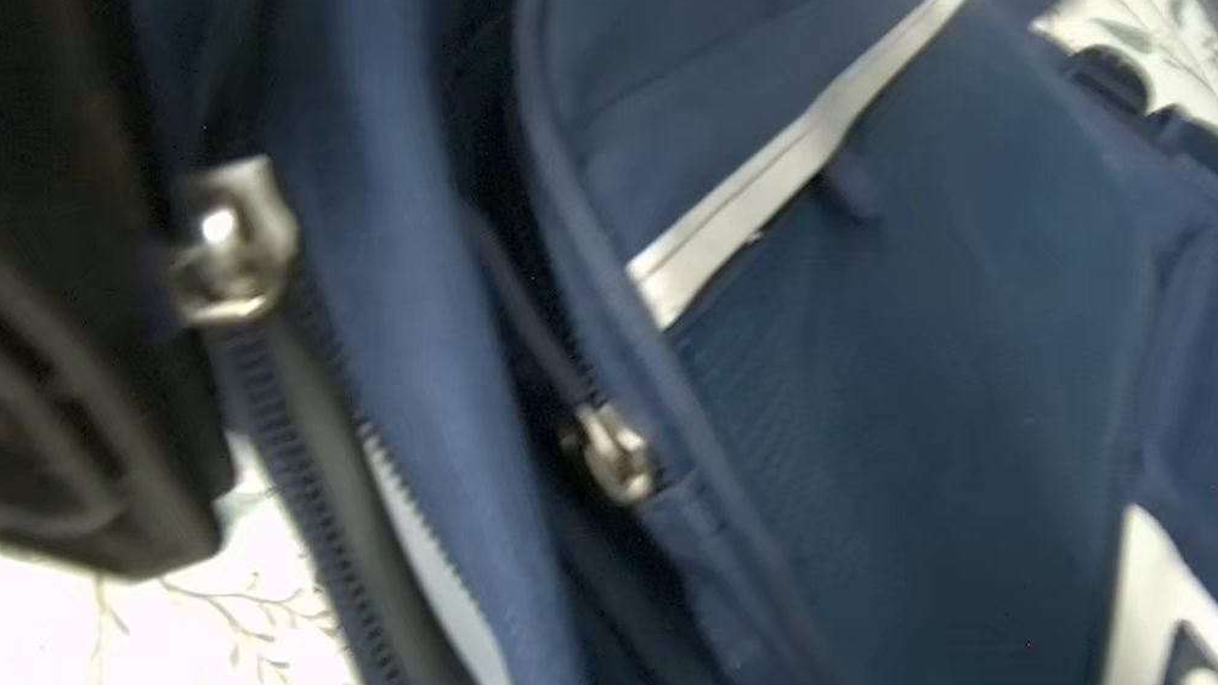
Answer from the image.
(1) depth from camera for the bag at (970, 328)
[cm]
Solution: 16.5 cm
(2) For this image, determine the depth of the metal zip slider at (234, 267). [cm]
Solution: 8.5 cm
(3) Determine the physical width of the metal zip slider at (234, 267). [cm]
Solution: 1.1 cm
